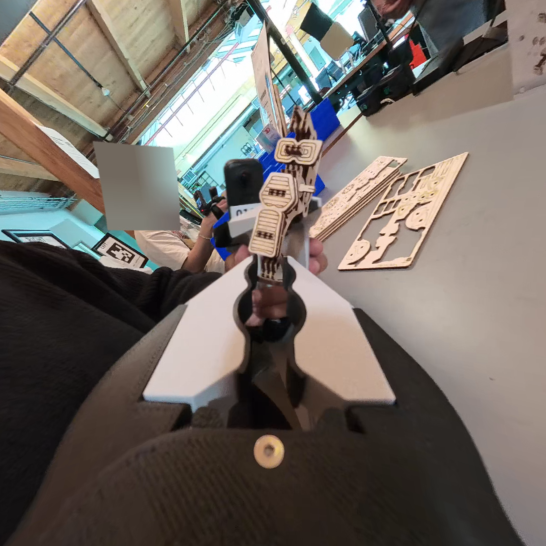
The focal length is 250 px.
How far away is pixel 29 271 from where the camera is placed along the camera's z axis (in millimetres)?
265

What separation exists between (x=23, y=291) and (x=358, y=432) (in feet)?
1.022

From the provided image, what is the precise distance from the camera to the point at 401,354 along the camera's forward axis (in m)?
0.075

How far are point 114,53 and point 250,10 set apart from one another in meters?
2.717

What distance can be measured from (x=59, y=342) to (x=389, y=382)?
255 mm

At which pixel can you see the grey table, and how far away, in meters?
(488, 303), 0.158 meters

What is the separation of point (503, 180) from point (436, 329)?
15.4 cm

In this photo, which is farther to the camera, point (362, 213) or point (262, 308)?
point (362, 213)

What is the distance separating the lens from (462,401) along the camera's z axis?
0.435ft

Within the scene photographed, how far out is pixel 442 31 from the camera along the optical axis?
3.405 feet

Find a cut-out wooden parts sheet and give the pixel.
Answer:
[401, 216]

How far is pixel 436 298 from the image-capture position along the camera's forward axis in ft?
0.612

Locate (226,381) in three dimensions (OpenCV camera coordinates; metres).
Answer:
(-0.013, 0.030, 0.067)

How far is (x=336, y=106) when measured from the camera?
3.754 meters

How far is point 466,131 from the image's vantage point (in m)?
0.313

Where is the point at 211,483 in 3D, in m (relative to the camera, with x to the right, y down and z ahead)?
(-0.011, 0.039, 0.044)

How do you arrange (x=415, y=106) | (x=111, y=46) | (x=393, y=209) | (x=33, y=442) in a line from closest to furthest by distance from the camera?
(x=33, y=442) < (x=393, y=209) < (x=415, y=106) < (x=111, y=46)

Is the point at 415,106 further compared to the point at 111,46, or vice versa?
the point at 111,46

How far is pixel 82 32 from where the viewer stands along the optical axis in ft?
11.055
